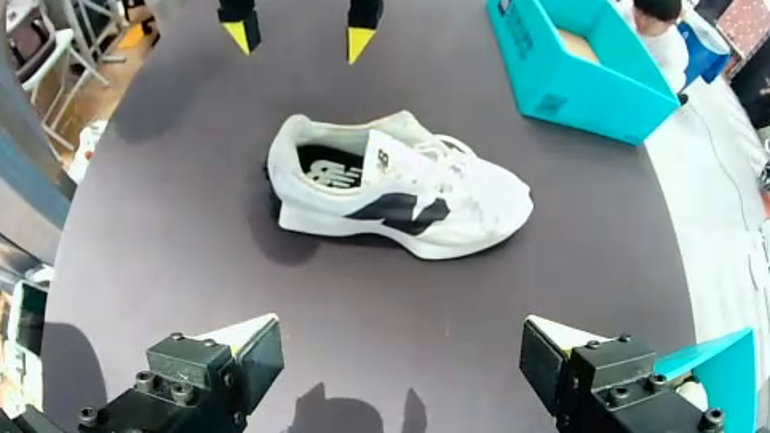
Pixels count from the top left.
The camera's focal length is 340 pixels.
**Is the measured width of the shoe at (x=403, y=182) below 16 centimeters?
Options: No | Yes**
Yes

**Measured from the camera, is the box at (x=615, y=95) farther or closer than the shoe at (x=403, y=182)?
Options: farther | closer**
farther

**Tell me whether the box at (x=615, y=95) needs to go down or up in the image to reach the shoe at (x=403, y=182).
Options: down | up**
down

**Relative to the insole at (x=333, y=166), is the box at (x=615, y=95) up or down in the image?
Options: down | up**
up

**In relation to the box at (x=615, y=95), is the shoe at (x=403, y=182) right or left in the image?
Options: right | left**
left

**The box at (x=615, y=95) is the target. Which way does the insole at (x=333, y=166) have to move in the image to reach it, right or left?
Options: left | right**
right

